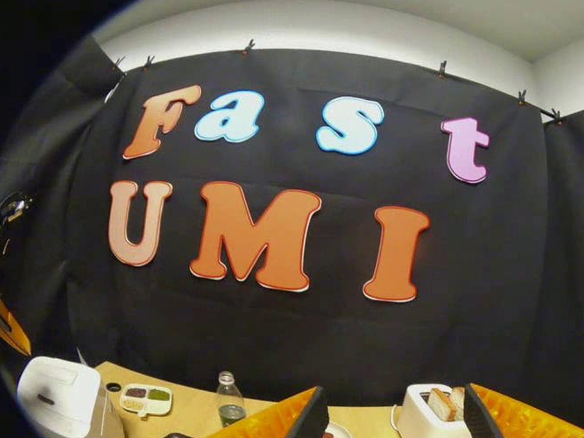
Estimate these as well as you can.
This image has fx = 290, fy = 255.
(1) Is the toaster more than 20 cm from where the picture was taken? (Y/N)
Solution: Y
